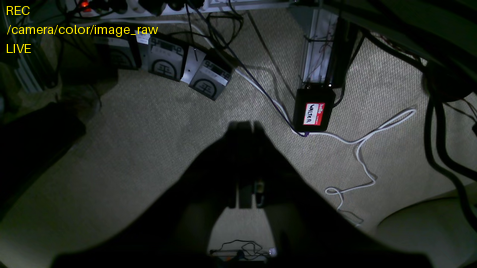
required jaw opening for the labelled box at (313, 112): 89 mm.
